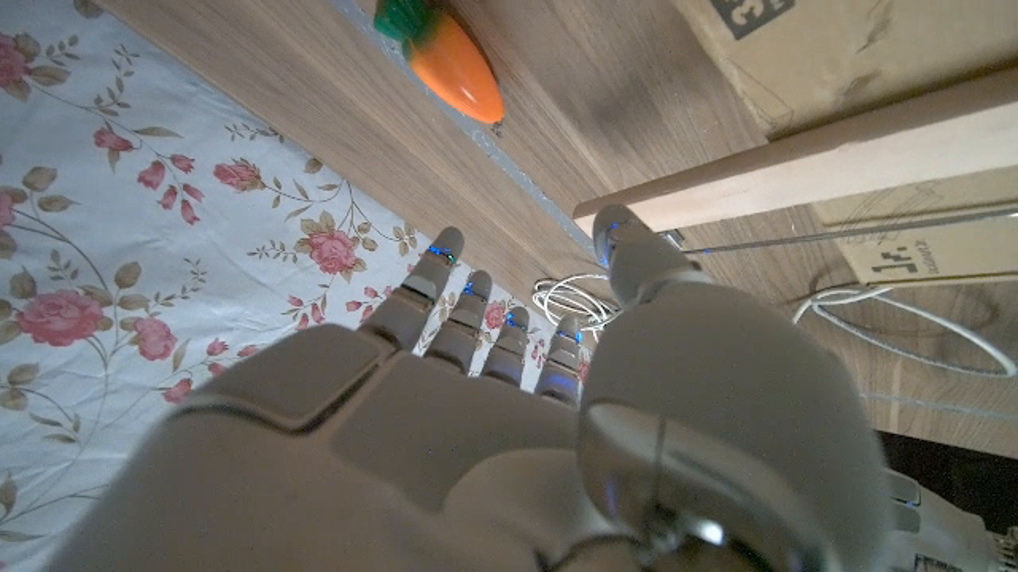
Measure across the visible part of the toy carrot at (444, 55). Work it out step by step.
True size ≈ 3.6 cm
Edge pixels: (420, 76), (467, 36)
Apparent size = √((467 - 420)² + (76 - 36)²) = 62 px
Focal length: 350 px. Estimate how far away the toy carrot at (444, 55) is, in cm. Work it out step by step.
Distance from the camera = focal length × true size / apparent size = 350 × 3.6 / 62 = 20.3 cm
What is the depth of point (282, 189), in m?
0.446
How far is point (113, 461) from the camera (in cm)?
35.7
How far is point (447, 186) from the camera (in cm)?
40.4
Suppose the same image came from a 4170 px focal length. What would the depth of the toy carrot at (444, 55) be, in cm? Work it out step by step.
Distance from the camera = focal length × true size / apparent size = 4170 × 3.6 / 62 = 242.1 cm
